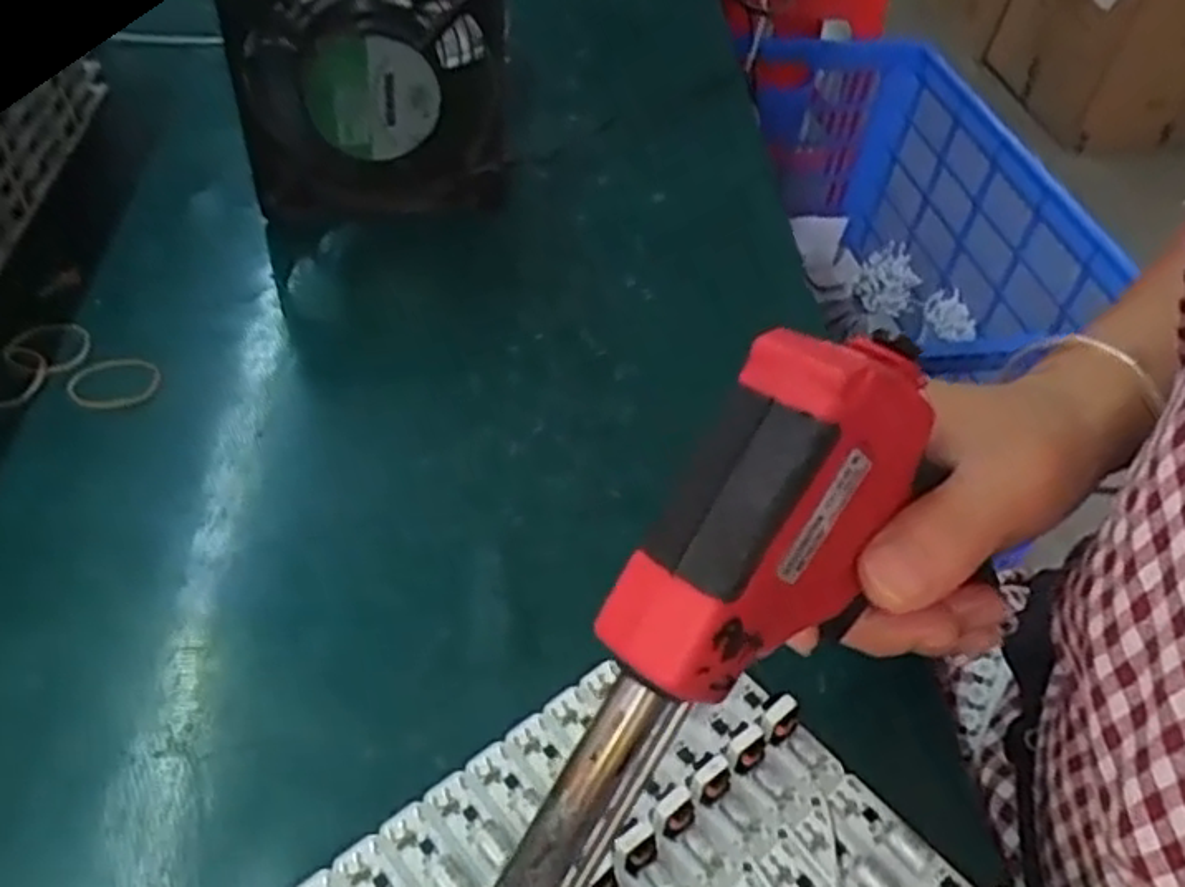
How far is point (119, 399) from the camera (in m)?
0.390
